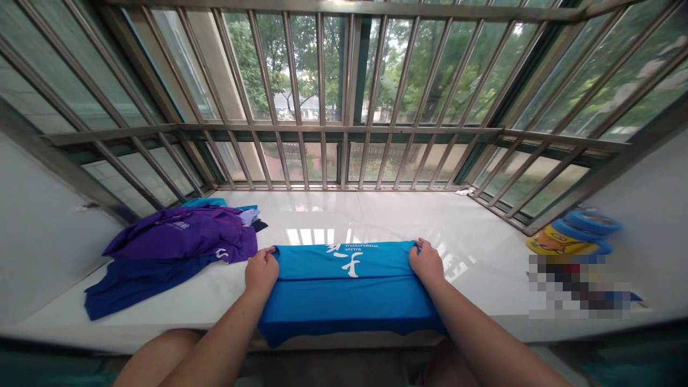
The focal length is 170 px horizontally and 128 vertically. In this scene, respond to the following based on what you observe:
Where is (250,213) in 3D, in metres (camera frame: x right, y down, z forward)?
(-0.378, 0.142, 0.708)

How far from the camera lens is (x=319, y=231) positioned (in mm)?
1255

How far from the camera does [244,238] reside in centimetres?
59.0

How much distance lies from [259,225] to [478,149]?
1.17m

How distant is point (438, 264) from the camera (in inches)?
18.23

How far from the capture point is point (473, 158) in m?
0.92

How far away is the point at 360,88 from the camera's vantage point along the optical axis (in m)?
0.66

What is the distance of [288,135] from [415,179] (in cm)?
73.8

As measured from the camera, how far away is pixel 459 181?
39.72 inches

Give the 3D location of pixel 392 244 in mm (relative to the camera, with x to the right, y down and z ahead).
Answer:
(188, 260, 582)

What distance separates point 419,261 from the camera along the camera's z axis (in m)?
0.48

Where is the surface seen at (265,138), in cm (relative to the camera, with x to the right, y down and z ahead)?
(-35.3, -31.4, 79.9)

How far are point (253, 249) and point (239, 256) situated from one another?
0.04 m

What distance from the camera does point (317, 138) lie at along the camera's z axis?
31.64 inches

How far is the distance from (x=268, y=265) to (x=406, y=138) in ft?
2.71

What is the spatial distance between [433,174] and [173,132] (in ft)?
4.13

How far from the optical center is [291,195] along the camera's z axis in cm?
97.8

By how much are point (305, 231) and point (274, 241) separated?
292 millimetres
